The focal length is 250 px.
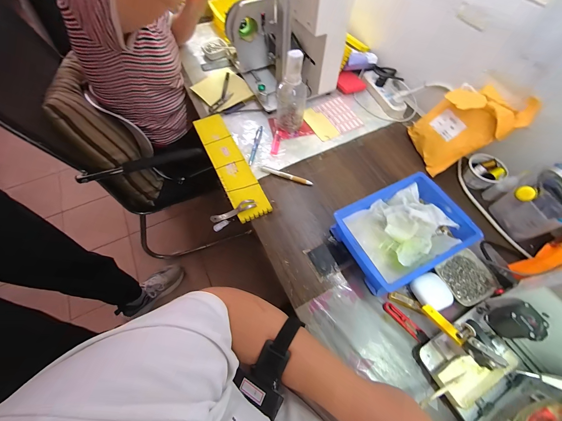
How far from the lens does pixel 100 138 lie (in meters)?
0.681

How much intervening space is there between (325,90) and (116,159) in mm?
670

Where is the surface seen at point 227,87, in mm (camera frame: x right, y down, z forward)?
(-172, -393, 783)

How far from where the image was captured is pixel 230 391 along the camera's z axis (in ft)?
0.862

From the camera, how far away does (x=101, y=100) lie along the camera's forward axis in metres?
0.742

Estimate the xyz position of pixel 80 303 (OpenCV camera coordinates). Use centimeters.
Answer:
(-92.6, 43.0, 113.1)

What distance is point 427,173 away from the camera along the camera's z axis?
0.628 meters

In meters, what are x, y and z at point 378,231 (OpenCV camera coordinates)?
(0.207, 0.045, 0.520)

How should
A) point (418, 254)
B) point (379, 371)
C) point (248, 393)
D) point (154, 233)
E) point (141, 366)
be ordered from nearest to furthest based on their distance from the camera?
point (141, 366) → point (248, 393) → point (379, 371) → point (418, 254) → point (154, 233)

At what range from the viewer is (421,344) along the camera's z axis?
0.438m

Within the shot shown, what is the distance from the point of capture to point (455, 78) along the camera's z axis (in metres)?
0.631

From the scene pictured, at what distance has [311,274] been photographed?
1.672 ft

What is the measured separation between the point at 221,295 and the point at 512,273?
0.529 meters

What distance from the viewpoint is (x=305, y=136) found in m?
0.699

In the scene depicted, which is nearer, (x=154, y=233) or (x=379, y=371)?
(x=379, y=371)

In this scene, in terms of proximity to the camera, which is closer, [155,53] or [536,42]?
[536,42]

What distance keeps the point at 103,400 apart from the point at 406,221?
518 millimetres

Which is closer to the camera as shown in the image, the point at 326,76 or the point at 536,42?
the point at 536,42

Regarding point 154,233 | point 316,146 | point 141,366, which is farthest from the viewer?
point 154,233

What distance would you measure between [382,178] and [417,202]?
11.0 cm

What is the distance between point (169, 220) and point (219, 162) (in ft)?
2.873

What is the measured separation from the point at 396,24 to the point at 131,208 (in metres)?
1.052

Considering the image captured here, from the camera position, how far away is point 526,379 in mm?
393
